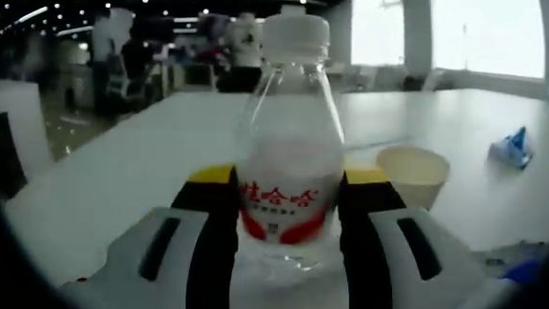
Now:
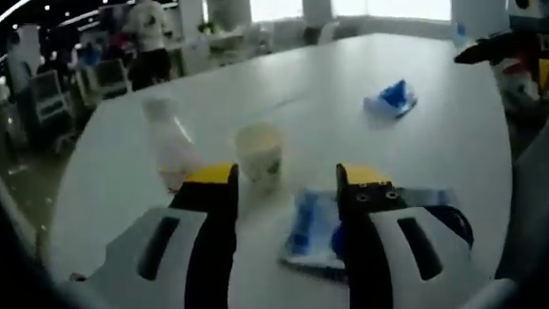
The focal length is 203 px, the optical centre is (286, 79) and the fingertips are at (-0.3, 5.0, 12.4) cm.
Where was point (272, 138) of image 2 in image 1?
[433, 170]
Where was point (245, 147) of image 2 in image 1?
[390, 172]
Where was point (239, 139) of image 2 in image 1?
[383, 160]
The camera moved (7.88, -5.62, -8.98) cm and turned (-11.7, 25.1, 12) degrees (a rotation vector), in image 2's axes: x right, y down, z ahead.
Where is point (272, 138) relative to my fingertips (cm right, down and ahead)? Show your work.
In image 1: (433, 170)
Lens distortion: too large to triangulate
Depth: about 26.1 cm
Right of the camera: about -1.8 cm
Down from the camera: about 7.8 cm
From the fingertips = (right, down, depth) - fingertips = (-1.8, 7.8, 26.1) - (-0.3, 5.0, 12.4) = (-1.5, 2.8, 13.7) cm
Between the fingers? no
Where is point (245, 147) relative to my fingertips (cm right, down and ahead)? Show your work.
In image 1: (390, 172)
Lens distortion: too large to triangulate
Depth: about 24.9 cm
Right of the camera: about -5.4 cm
Down from the camera: about 8.8 cm
From the fingertips = (right, down, depth) - fingertips = (-5.4, 8.8, 24.9) - (-0.3, 5.0, 12.4) = (-5.1, 3.8, 12.5) cm
Between the fingers? no
